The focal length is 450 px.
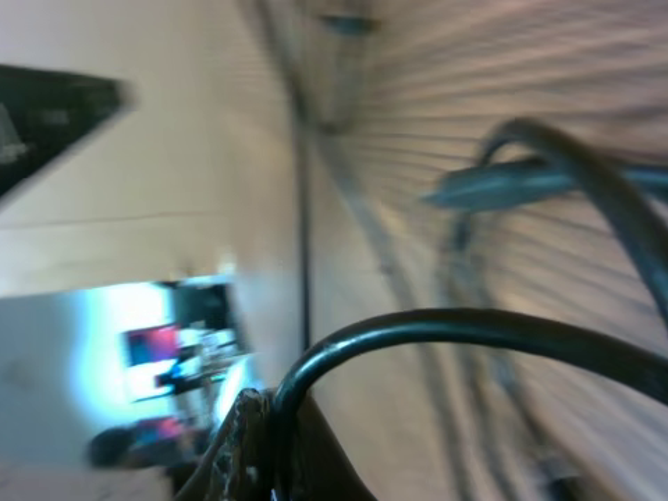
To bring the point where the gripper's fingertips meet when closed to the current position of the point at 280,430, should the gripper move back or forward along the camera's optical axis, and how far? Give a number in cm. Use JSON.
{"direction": "back", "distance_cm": 1.7}

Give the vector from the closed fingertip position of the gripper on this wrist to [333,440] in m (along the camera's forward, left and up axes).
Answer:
(-0.023, -0.010, 0.005)

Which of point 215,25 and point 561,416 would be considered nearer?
point 561,416

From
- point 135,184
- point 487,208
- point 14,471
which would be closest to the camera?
point 487,208

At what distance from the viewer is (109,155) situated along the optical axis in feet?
2.766

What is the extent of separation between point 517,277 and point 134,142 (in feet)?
2.836

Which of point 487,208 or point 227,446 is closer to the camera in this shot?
point 227,446

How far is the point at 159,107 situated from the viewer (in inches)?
34.04

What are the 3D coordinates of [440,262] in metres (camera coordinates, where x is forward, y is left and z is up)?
(0.205, -0.046, -0.005)

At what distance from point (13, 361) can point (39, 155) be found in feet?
9.724

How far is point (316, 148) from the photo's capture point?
1.126 feet

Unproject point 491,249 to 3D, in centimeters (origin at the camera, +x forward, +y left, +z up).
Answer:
(17.2, -5.7, 0.0)

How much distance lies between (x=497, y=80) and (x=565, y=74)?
28 mm

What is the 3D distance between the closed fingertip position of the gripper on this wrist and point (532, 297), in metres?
0.099

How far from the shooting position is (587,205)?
0.133 metres

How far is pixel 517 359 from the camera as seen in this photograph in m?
0.167

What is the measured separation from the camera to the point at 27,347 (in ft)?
8.221

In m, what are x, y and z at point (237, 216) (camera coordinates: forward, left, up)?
(0.775, 0.170, 0.059)

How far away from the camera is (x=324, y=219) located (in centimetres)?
34.4

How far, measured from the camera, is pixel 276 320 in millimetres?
558

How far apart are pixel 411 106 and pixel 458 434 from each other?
0.150 m

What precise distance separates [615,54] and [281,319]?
17.38 inches

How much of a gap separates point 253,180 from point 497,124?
1.542 ft

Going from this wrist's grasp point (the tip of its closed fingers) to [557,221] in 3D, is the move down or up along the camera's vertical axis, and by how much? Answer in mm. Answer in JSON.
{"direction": "up", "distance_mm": 43}

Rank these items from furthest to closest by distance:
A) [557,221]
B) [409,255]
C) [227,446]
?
[409,255]
[557,221]
[227,446]

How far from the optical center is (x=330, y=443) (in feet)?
0.230

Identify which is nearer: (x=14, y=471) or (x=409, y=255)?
(x=409, y=255)
